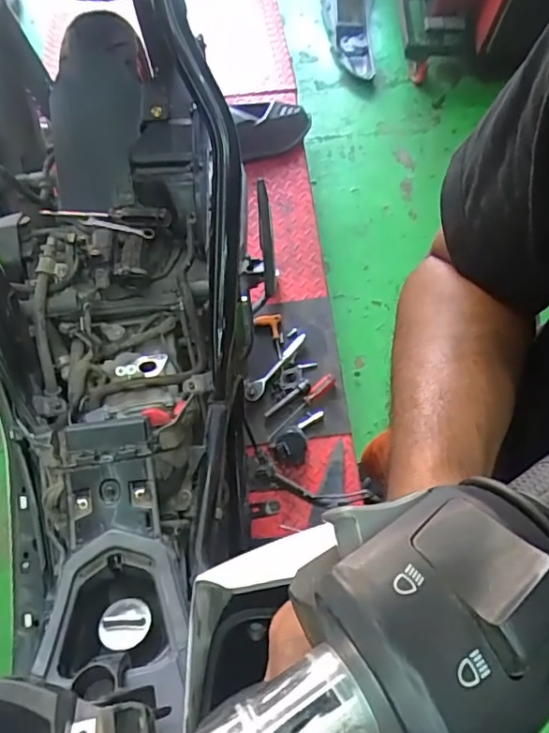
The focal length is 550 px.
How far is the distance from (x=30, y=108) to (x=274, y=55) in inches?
33.76

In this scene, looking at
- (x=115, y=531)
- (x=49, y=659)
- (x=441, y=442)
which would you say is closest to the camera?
(x=441, y=442)

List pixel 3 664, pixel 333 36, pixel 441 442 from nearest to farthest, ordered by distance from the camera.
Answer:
1. pixel 441 442
2. pixel 3 664
3. pixel 333 36

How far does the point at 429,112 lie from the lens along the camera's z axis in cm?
157.3

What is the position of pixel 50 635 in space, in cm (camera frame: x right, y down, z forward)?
(-22.3, 26.8, 54.7)

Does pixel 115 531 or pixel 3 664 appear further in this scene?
pixel 3 664

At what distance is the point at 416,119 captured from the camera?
156.1 cm

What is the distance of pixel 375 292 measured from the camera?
4.807ft

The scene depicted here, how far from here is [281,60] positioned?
166.2 cm

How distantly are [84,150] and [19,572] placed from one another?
2.389 feet

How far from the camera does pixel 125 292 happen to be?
0.87 m

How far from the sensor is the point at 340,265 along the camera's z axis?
4.771ft

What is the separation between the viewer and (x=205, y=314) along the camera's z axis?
875mm

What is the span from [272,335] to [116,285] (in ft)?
1.56

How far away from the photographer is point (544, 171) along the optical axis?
25.5 centimetres

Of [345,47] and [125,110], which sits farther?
[345,47]

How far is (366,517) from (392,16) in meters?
1.78

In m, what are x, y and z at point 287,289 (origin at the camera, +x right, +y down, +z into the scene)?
(0.030, -0.184, 1.311)

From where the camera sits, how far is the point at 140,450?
0.63m

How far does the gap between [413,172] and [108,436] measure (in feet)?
4.13

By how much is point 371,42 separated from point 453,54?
23.0cm

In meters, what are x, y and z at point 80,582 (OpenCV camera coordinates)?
(-0.207, 0.230, 0.588)

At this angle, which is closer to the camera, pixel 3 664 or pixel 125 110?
pixel 125 110
